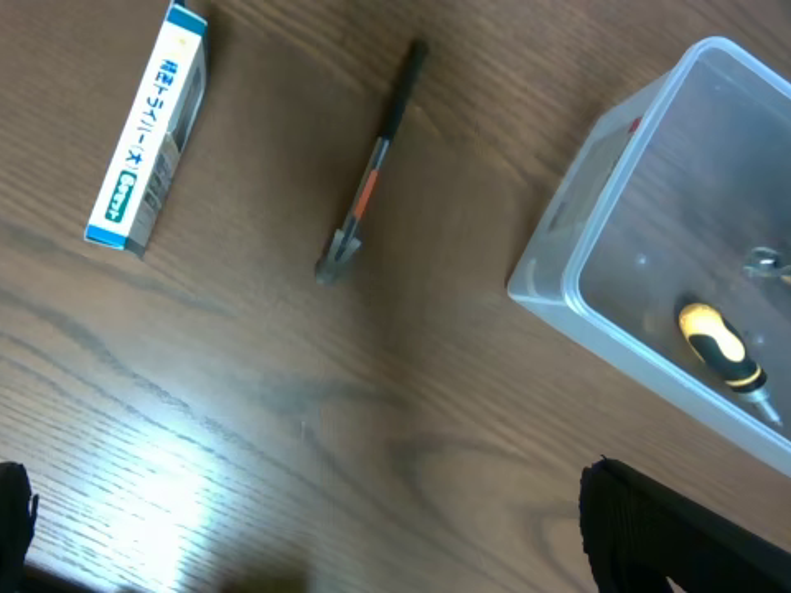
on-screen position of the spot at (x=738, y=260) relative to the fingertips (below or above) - above
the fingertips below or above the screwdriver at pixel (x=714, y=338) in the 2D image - below
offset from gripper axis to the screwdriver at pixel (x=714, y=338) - right 28.7 cm, down 12.4 cm
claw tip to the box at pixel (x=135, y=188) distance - 22.8 cm
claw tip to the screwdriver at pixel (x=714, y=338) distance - 40.9 cm
